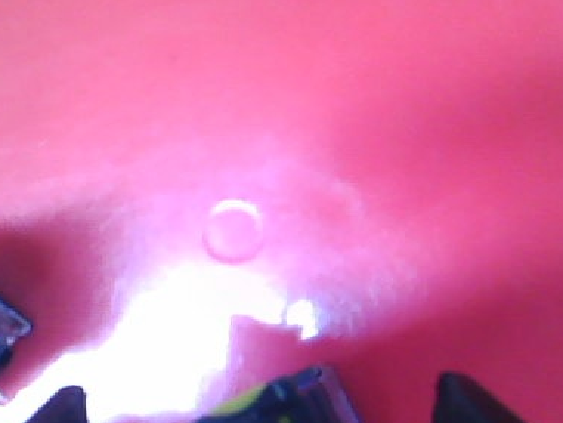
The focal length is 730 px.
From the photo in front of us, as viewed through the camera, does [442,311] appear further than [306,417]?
Yes

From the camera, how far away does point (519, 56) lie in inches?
6.84

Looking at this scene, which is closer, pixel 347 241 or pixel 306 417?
pixel 306 417

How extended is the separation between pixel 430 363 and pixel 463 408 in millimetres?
74

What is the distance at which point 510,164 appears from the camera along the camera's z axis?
0.173 meters

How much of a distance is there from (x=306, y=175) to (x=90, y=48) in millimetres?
65

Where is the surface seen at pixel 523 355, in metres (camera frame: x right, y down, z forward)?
(0.056, 0.033, 0.170)

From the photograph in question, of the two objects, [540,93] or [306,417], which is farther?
[540,93]

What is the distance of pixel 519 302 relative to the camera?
0.559ft

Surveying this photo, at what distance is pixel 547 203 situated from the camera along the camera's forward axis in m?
0.171

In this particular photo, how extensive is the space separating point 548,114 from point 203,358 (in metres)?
0.101

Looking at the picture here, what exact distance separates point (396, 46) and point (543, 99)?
36 mm

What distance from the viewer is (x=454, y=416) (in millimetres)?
103

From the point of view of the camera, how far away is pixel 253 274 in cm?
17.9

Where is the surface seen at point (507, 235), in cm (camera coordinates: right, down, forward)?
(5.3, 0.6, 17.2)

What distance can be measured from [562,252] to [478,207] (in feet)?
0.069

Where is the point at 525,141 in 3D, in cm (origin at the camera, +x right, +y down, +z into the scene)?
(5.7, -1.6, 17.2)

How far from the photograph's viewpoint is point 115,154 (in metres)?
0.186

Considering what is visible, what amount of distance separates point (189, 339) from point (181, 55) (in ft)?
0.234

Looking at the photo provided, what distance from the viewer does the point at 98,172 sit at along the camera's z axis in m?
0.186

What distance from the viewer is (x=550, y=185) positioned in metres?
0.171
